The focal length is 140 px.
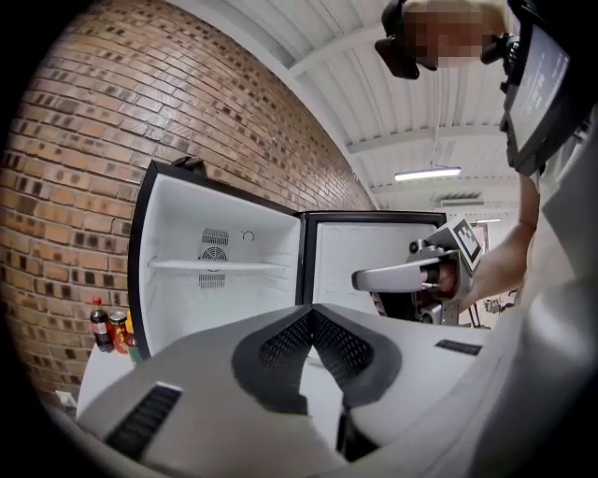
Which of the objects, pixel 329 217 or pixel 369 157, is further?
pixel 369 157

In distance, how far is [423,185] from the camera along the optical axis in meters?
2.345

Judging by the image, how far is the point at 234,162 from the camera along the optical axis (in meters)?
0.585

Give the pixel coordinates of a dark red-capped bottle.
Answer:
[98,323]

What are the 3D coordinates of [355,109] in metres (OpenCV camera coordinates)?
(0.581, -1.515, 1.331)

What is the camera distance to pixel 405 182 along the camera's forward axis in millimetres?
2551

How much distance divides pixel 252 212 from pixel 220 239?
17.2cm

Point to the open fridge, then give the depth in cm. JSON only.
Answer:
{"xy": [224, 300], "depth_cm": 40.8}

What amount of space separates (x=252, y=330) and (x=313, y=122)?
1.555 meters

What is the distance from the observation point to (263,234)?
0.524 meters

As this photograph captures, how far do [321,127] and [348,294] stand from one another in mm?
1578

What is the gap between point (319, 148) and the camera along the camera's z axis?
3.964ft

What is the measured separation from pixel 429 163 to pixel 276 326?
10.091 feet

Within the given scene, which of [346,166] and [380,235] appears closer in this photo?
[380,235]

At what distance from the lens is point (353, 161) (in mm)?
2001

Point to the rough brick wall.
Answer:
(75, 186)

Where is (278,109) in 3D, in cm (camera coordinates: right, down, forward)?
(-20.2, -88.1, 79.5)

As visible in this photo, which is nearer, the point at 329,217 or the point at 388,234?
the point at 388,234

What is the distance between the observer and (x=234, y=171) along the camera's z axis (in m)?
0.588

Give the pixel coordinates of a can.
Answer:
[116,330]

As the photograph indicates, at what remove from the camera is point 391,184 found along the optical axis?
2698 millimetres
